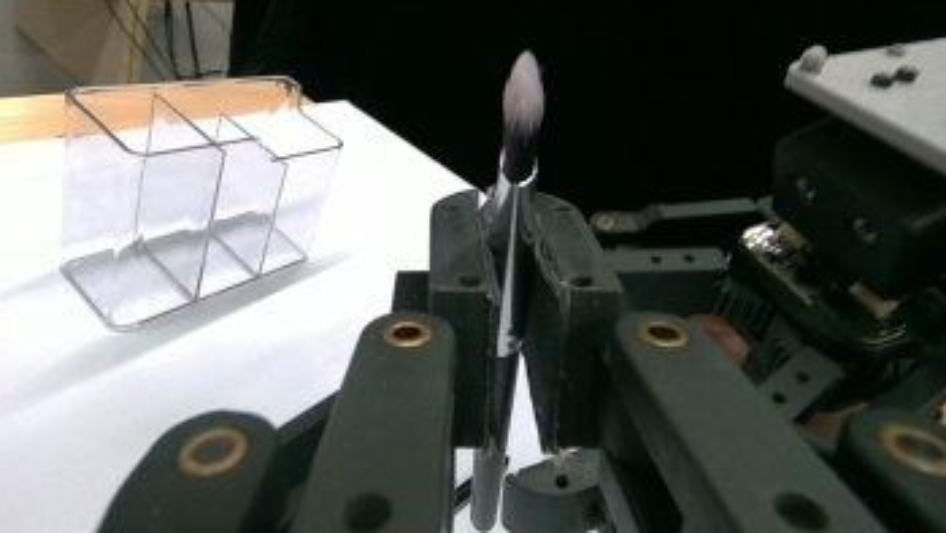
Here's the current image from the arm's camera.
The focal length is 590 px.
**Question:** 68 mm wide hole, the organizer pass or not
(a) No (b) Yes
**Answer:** a

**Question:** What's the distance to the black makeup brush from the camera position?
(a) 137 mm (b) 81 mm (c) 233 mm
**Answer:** b

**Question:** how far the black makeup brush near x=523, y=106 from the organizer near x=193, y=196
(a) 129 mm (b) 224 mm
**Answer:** b

